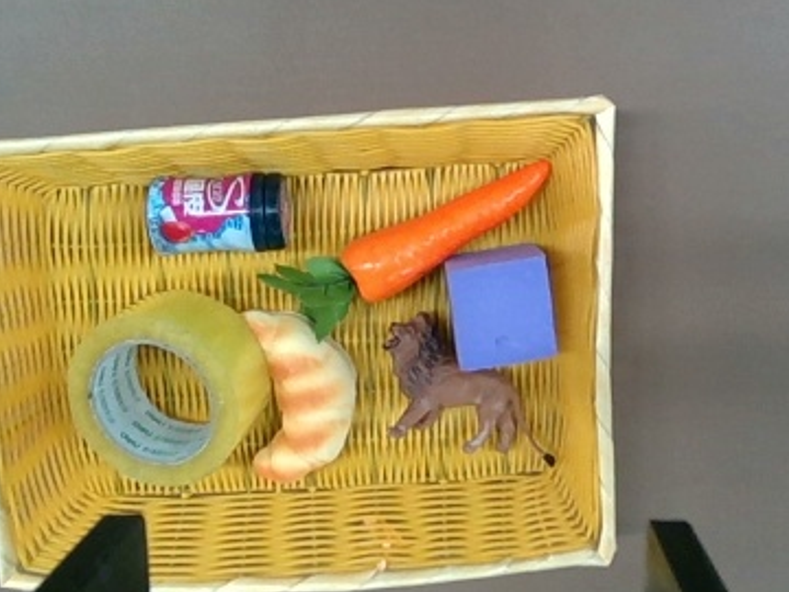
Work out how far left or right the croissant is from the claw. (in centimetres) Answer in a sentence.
The left/right gap between the gripper fingers and the croissant measures 7.9 centimetres to the left.

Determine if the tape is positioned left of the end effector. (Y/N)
Y

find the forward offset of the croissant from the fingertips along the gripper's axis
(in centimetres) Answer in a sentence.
Projected onto the approach axis, the distance from the fingertips to the croissant comes to 36.1 centimetres.

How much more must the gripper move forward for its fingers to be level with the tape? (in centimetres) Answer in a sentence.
To be level with the tape, the gripper must still advance 35.2 centimetres.

